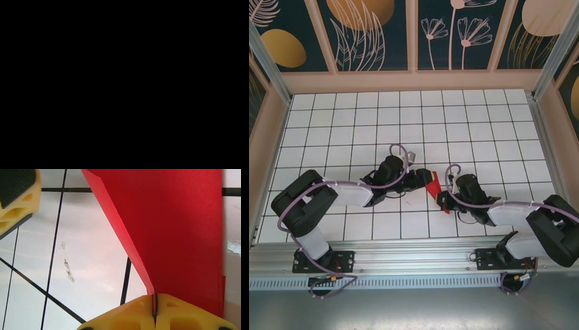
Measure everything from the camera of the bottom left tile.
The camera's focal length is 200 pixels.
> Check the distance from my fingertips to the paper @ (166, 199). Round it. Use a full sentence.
Right now, the paper @ (166, 199) is 5 centimetres from the gripper tips.
